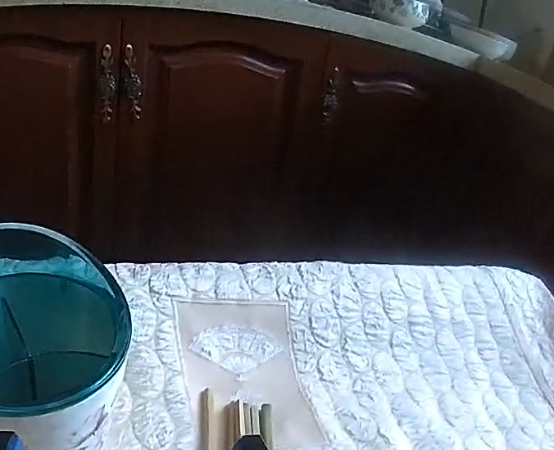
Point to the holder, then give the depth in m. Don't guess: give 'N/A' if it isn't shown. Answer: (23,358), 0.244 m
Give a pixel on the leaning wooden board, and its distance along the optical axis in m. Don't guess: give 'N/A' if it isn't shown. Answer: N/A
